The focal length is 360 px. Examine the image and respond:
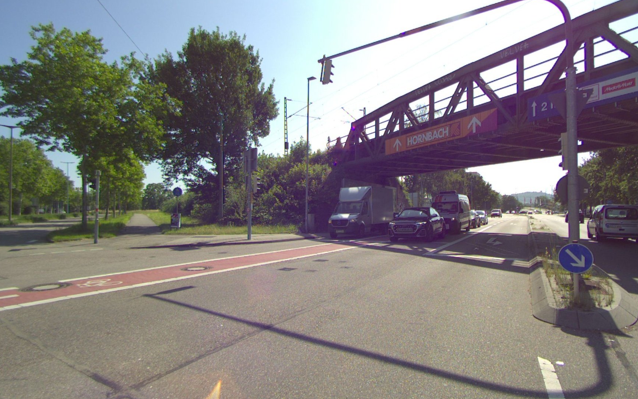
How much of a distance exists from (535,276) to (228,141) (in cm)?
2831

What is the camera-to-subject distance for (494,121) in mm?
17563

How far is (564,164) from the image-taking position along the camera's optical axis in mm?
8135

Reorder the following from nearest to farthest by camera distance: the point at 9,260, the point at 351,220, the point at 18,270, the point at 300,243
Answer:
the point at 18,270
the point at 9,260
the point at 300,243
the point at 351,220

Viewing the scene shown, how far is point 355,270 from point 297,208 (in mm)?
17759

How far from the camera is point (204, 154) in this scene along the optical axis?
3013 cm

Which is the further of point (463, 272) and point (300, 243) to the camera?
point (300, 243)

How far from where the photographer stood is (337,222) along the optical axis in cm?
2091

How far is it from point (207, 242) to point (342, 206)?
9.25 m

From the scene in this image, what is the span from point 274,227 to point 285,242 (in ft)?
19.8

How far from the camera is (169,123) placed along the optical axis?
31520 millimetres

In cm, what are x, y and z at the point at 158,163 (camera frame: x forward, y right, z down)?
(3412, -1520, -329)

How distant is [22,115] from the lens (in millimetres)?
21493

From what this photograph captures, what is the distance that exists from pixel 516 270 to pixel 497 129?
10.6m

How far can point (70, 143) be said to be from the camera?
2018 cm

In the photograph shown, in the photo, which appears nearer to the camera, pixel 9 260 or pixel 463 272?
pixel 463 272

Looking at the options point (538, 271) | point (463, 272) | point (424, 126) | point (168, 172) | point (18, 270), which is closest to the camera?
point (538, 271)

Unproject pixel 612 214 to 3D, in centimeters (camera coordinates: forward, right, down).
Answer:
(1695, 1352, 67)

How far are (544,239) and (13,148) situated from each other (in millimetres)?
77302

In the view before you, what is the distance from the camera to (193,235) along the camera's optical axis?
20.6 metres

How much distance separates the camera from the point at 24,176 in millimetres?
59768

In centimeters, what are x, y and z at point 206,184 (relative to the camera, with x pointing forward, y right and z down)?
(3441, -1072, -139)

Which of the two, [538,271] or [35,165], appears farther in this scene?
[35,165]
